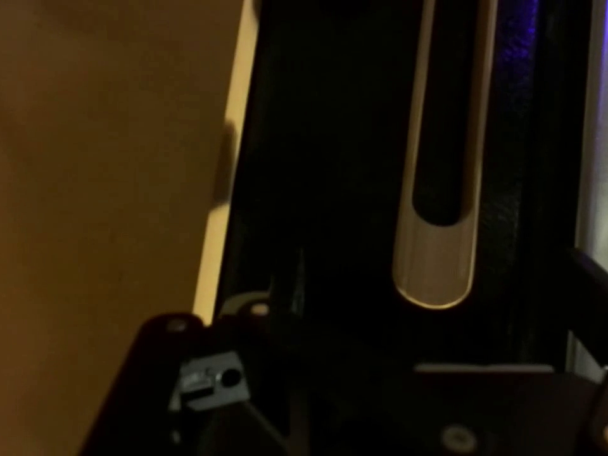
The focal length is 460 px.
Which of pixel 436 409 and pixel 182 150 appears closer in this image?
pixel 436 409

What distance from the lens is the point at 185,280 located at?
160 mm

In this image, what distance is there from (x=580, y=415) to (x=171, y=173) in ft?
0.454

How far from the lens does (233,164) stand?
0.576 feet

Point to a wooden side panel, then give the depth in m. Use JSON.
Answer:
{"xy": [76, 190], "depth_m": 0.167}

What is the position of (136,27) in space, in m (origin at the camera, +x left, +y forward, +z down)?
(0.059, 0.172, -0.072)

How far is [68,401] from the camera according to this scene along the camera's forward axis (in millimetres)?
158

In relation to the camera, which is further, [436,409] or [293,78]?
[293,78]

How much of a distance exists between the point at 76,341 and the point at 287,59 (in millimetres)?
127

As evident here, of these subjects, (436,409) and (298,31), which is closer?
(436,409)

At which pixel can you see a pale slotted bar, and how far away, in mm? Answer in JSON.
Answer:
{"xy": [436, 265], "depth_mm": 154}

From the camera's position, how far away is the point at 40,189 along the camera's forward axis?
16.7 cm

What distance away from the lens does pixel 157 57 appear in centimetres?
17.0

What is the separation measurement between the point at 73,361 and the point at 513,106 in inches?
7.32

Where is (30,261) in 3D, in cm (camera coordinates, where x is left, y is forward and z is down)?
(9.1, 16.5, 1.1)

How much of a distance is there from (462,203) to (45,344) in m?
0.148

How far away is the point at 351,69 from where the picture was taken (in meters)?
0.181

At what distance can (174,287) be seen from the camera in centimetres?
16.0

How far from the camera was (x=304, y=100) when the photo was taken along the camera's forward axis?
0.181m
